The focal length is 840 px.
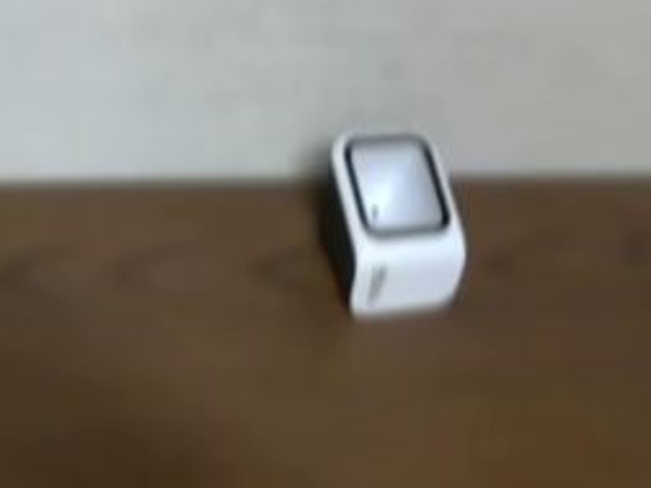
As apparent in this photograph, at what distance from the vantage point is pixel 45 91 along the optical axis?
2.027 feet

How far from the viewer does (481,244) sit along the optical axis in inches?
29.12

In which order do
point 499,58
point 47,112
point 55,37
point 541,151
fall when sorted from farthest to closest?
1. point 541,151
2. point 499,58
3. point 47,112
4. point 55,37

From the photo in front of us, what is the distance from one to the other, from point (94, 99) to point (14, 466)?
28.2 centimetres

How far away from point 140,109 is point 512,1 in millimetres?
290

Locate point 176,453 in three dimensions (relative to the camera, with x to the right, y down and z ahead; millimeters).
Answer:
(-100, 139, 544)

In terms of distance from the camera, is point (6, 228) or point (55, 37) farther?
point (6, 228)

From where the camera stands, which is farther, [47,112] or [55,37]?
[47,112]

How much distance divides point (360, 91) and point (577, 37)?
172 mm

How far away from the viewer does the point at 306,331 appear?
24.99 inches

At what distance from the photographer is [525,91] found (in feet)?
2.38

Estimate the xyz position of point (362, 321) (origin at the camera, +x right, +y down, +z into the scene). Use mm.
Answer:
(26, 60, 654)

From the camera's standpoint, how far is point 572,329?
2.275 ft

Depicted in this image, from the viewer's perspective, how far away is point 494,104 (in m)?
0.73

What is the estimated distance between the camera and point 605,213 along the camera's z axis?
799 millimetres

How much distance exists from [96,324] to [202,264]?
10.1 cm

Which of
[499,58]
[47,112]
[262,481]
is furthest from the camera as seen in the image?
[499,58]

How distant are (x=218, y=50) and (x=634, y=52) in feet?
1.10

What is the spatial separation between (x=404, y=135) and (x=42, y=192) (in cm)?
29.6

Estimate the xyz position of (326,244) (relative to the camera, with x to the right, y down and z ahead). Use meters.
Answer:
(-0.002, 0.001, 0.702)

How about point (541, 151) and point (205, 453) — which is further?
point (541, 151)

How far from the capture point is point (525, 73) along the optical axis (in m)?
0.71

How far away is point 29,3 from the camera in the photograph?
22.30 inches
